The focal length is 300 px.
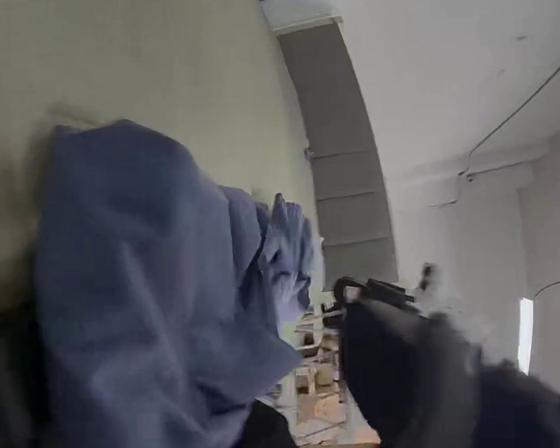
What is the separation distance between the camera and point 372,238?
1.043 m

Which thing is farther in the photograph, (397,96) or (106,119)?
(397,96)

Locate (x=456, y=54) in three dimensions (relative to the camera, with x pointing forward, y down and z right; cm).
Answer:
(160.7, -104.7, 127.9)

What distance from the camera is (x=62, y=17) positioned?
0.260 ft

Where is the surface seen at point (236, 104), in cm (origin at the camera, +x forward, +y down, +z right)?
(35.4, -15.1, -5.2)

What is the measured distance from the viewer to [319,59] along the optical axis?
1135mm

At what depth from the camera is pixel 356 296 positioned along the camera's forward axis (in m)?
0.356

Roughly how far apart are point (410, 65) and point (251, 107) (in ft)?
5.926

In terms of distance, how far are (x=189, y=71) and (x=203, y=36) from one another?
0.246 ft

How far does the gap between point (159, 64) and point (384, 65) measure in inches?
76.33

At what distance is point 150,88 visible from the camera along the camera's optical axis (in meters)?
0.154

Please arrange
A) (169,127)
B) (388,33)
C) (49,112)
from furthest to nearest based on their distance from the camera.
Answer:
(388,33) → (169,127) → (49,112)

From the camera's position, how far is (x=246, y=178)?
35.8cm

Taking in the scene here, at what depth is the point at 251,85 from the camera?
1.508 feet

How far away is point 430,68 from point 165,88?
2.208 metres

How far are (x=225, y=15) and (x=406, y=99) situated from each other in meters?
2.302

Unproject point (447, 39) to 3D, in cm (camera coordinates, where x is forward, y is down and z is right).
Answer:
(143.8, -104.6, 110.5)

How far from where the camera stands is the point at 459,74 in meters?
1.879

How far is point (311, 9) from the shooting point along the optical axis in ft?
3.723

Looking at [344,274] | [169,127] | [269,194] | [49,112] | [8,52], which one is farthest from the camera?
[344,274]

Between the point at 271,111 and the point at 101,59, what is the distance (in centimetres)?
54.5

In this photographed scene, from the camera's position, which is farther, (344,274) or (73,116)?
(344,274)

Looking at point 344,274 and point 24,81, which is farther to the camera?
point 344,274
